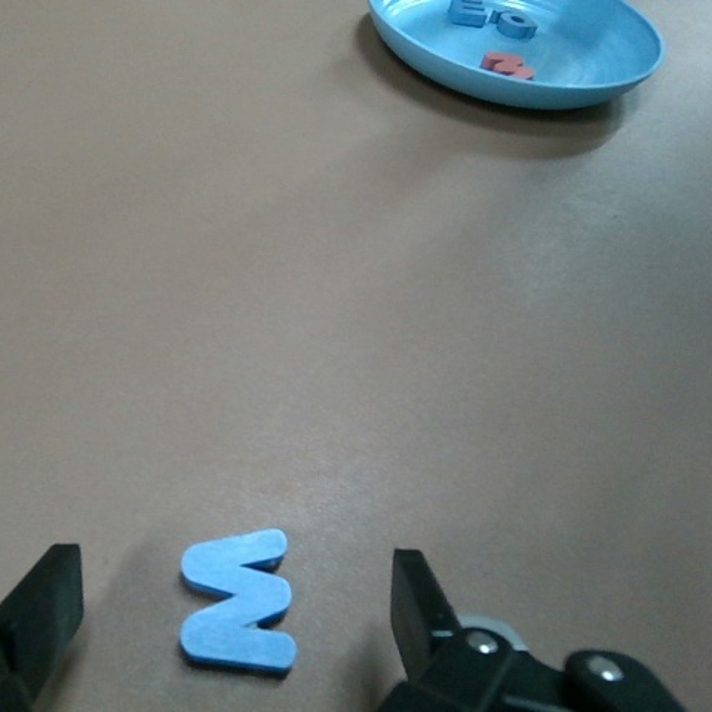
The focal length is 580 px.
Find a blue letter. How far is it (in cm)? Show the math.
Position in the image: (224, 634)
Edge pixels: (238, 536), (238, 666)
Size in the image = 666 − 536 = 130 px
Real size ≈ 3.5 cm
Distance from the camera = focal length × real size / size in the image = 580 × 3.5 / 130 = 15.6 cm
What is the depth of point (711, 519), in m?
0.196
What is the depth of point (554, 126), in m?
0.344
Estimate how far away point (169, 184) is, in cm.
27.9
